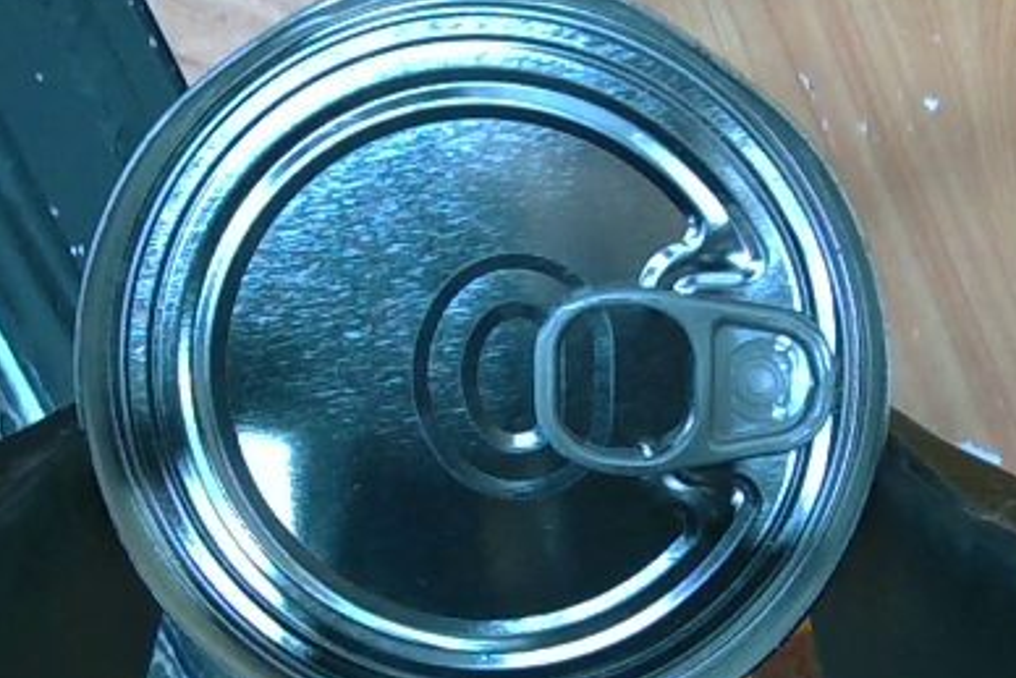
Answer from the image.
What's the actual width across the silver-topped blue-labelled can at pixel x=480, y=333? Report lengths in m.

0.085

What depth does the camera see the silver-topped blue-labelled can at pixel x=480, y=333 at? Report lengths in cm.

10.9

